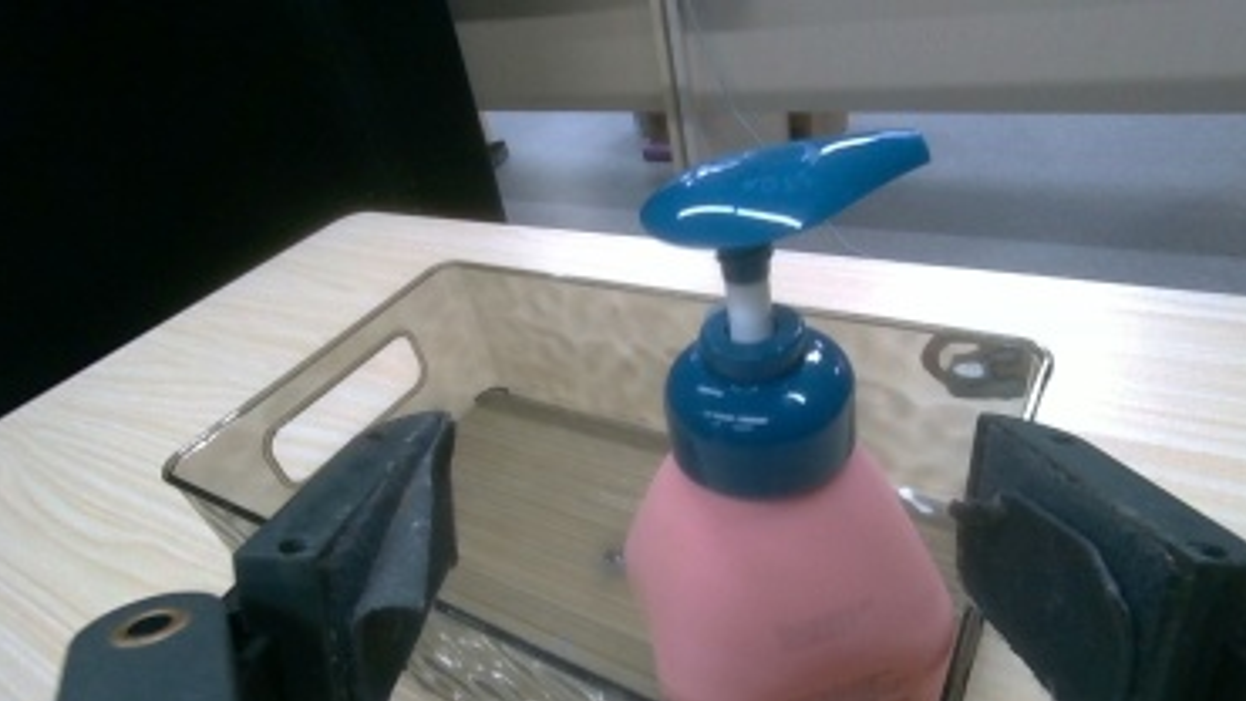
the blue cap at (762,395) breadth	3.5 centimetres.
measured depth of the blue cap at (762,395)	13.5 centimetres.
